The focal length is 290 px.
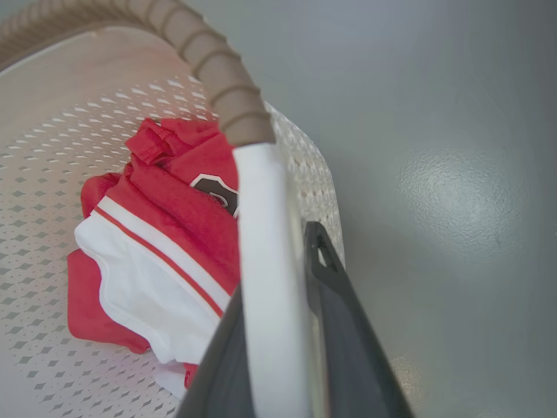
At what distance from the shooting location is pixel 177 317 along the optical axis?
17.2 cm

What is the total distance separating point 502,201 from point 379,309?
0.335 feet

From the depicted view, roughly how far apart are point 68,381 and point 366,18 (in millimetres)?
341

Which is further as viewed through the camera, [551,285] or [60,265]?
[60,265]

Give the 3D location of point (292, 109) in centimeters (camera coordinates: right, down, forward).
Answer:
(1.1, -7.3, 20.8)

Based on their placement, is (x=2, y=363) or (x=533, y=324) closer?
(x=533, y=324)

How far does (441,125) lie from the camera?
0.172 meters

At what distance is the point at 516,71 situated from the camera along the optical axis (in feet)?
0.505

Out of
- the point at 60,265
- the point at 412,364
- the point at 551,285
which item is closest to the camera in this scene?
the point at 551,285

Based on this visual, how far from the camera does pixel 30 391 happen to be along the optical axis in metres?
0.202

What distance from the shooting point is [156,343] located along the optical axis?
0.191 m

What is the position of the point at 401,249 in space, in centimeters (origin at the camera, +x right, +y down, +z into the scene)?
(8.1, 2.7, 18.6)

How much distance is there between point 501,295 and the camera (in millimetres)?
167

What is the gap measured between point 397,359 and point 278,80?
21.7 cm

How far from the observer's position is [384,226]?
0.618 ft

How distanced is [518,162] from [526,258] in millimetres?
56

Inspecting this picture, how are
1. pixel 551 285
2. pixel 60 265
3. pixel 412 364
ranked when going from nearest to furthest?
pixel 551 285 → pixel 412 364 → pixel 60 265

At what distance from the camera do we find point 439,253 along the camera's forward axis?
0.178m

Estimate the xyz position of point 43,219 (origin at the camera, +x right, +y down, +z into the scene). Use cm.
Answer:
(-19.6, 0.9, 23.2)

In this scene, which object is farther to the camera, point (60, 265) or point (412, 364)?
point (60, 265)

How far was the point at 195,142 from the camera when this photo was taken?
0.184 m

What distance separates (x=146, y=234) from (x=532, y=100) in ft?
0.784

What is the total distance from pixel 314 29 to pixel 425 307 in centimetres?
20.5
